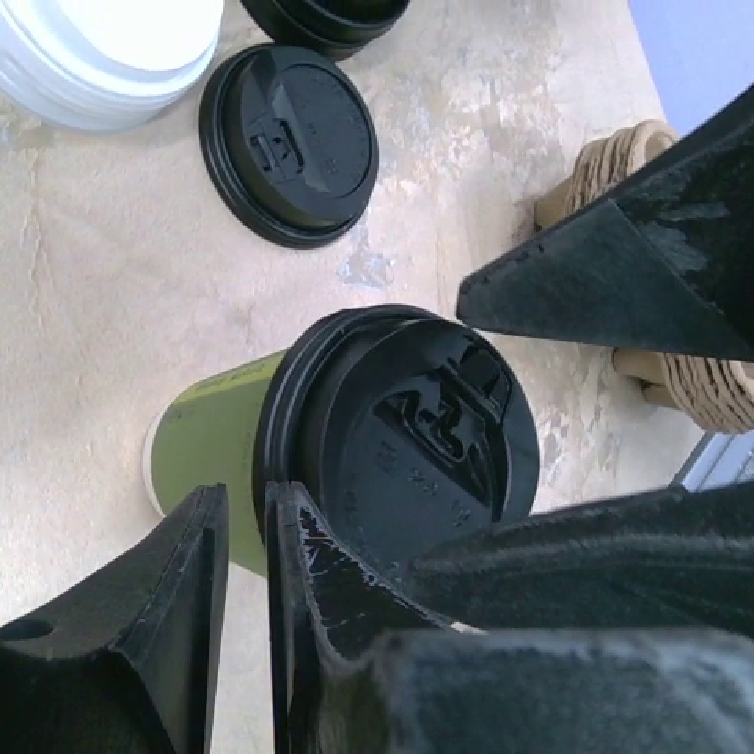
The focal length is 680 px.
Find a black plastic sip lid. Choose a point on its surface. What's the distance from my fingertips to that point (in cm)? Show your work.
Where the fingertips would meet: at (249, 497), depth ≈ 14.8 cm
Black plastic sip lid: at (286, 118), depth ≈ 28.6 cm
Forward = object depth - fingertip depth = 28.6 - 14.8 = 13.8 cm
Right of the fingertips ≈ 0.8 cm
Down from the fingertips ≈ -13.7 cm
Straight-line distance = √(forward² + right² + down²) = √(13.8² + 0.8² + (-13.7)²) = 19.5 cm
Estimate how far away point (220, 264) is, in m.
0.280
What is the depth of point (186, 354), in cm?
26.7
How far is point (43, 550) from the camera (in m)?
0.231
